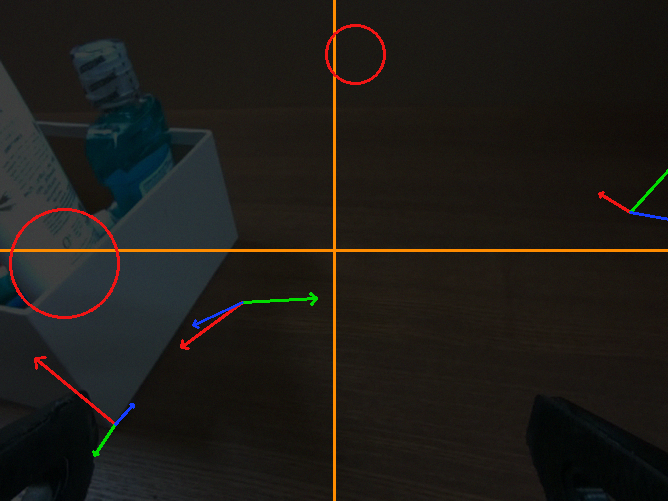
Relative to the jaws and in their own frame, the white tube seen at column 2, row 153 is 6 inches to the left, 1 inch up and 5 inches forward.
